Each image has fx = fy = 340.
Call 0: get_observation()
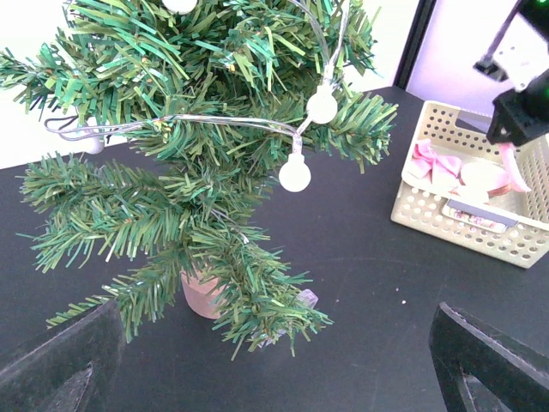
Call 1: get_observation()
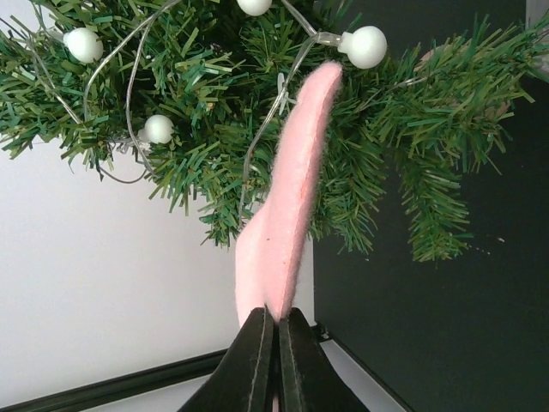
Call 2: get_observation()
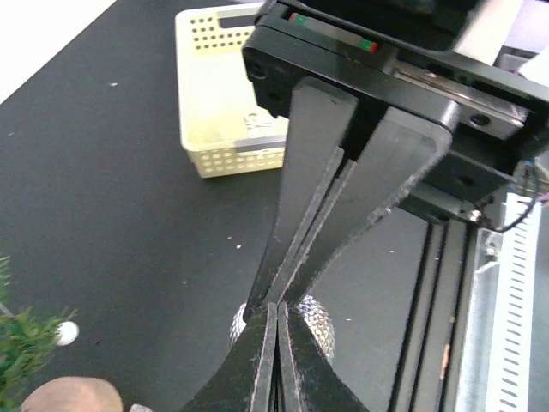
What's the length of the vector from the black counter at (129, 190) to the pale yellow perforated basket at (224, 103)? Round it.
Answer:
21 cm
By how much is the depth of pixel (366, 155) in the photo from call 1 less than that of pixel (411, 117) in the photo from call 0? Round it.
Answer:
52 cm
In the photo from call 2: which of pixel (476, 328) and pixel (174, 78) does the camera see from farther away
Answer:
Pixel (174, 78)
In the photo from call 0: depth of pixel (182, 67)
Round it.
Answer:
14 cm
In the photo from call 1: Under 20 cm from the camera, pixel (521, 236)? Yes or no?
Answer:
No
